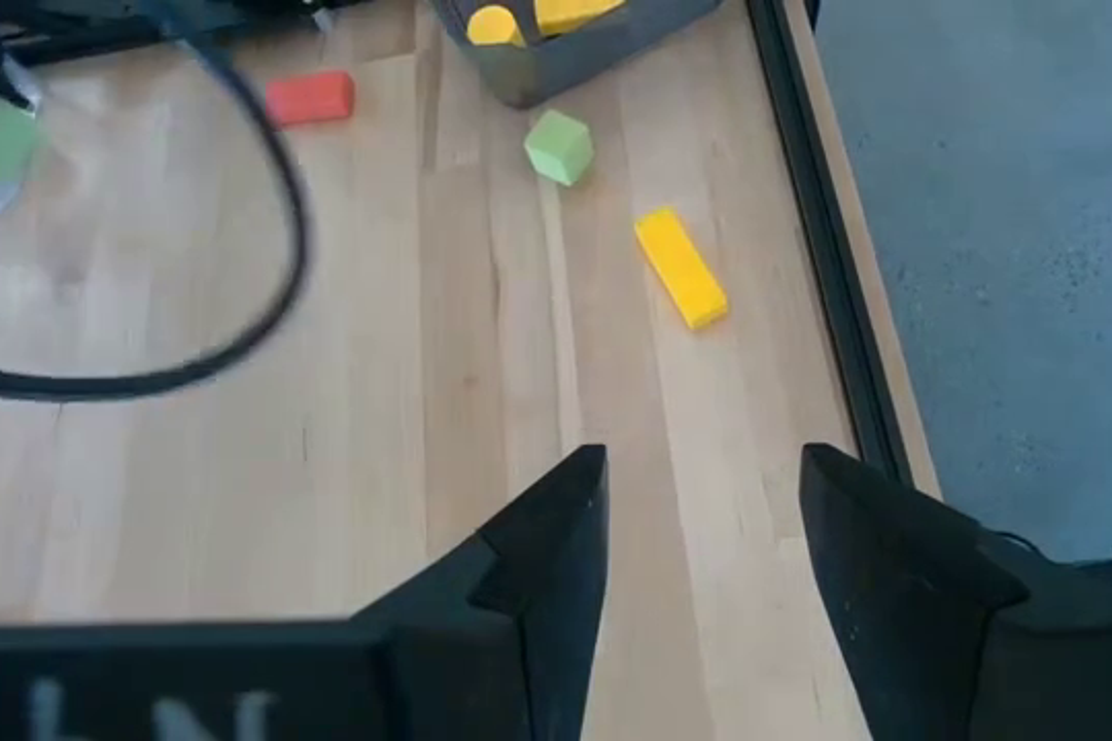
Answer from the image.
If an object sitting exactly at the photo's centre swapped places with the red block at (307, 99), which way would that object move, right or left?
(A) left
(B) right
A

To group a napkin with the red block at (307, 99), which side of the photo, right or left, should it be placed on?
(A) left
(B) right
A

